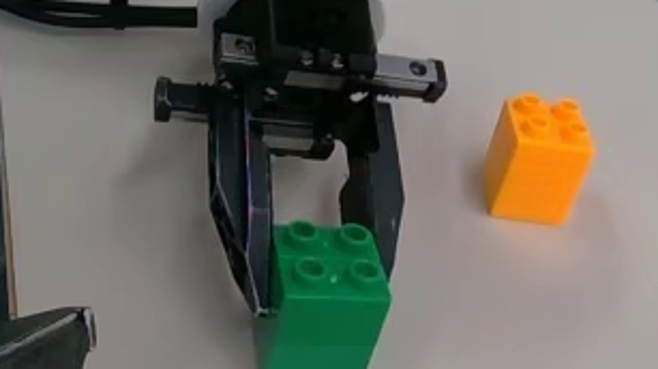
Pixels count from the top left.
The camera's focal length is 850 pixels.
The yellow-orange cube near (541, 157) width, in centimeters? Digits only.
3.8
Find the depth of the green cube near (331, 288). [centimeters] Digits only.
23.6
